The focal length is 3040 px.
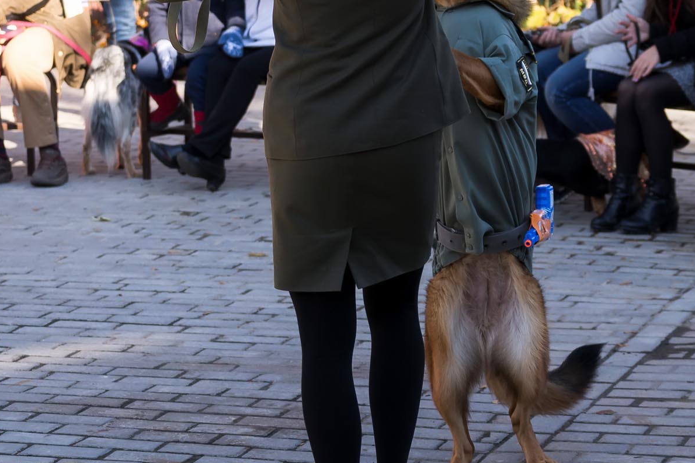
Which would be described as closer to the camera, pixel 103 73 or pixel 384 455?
pixel 384 455

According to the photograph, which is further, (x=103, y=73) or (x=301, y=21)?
(x=103, y=73)

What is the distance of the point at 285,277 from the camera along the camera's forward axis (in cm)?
745

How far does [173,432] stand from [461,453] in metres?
1.32

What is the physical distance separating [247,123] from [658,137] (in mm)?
5697

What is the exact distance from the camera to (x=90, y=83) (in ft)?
55.7

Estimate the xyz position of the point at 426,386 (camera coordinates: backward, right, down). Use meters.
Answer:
(-10.70, 0.28, 0.54)

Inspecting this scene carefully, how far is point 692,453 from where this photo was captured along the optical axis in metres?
9.05

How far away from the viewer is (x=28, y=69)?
1711 centimetres

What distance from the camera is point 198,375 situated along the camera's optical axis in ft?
35.4

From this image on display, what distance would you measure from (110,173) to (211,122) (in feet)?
4.96

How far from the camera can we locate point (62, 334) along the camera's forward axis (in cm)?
1179

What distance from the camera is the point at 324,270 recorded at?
739 cm

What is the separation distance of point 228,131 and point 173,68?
98 cm

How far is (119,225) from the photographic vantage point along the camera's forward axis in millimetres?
15359

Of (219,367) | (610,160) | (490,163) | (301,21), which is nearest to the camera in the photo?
(301,21)

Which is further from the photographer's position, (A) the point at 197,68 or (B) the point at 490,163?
(A) the point at 197,68

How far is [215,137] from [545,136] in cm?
180

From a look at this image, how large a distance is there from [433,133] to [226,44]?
30.4 ft

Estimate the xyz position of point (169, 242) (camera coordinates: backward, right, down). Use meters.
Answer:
(-14.66, -0.86, 0.05)

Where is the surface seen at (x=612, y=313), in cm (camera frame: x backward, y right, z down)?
(-1208, 106, 33)

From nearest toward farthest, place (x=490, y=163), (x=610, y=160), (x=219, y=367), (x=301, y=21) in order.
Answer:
(x=301, y=21) → (x=490, y=163) → (x=219, y=367) → (x=610, y=160)

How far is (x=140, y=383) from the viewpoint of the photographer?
10649mm
